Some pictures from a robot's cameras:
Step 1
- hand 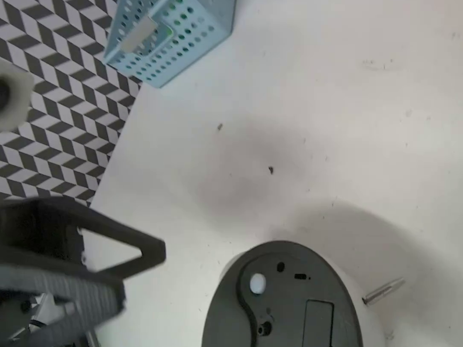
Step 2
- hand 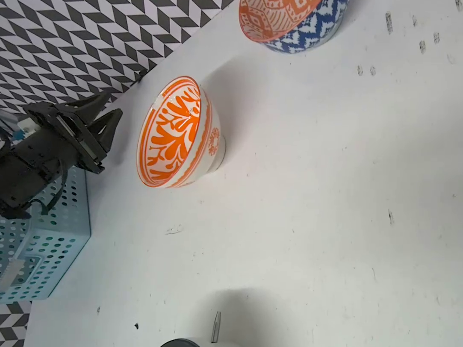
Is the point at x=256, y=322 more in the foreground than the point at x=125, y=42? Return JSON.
{"estimate": true}

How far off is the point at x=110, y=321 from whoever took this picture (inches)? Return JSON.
{"estimate_in": 16.3}

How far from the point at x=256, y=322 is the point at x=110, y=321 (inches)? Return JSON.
{"estimate_in": 10.4}

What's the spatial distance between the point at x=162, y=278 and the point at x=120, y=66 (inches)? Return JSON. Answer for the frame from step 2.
{"estimate_in": 14.2}

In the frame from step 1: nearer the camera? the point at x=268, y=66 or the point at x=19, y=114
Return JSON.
{"estimate": "point at x=19, y=114"}

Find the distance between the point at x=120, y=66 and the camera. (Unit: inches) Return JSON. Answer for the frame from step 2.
{"estimate_in": 21.8}

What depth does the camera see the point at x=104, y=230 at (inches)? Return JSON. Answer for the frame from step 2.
{"estimate_in": 19.7}

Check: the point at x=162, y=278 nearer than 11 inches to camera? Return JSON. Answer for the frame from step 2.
{"estimate": false}

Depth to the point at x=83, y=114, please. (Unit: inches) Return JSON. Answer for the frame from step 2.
{"estimate_in": 19.5}

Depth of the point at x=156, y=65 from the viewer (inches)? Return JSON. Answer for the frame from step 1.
{"estimate_in": 18.2}

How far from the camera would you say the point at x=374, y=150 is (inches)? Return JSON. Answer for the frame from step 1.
{"estimate_in": 7.6}

